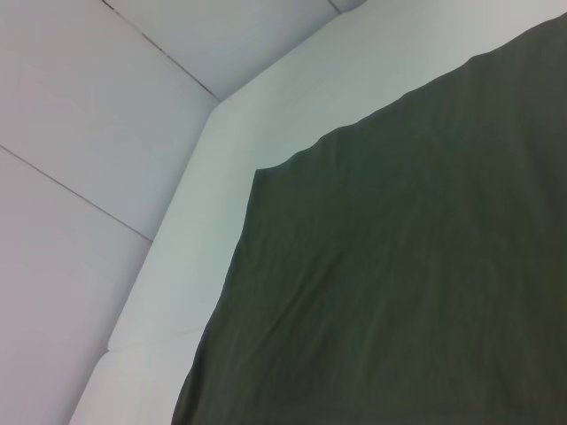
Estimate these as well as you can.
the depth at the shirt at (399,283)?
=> 18.5 inches
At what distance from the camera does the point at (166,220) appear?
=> 40.4 inches
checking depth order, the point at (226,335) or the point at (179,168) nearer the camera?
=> The point at (226,335)
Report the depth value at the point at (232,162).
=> 37.3 inches
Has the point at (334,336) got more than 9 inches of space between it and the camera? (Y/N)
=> Y
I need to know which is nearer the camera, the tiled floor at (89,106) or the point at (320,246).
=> The point at (320,246)
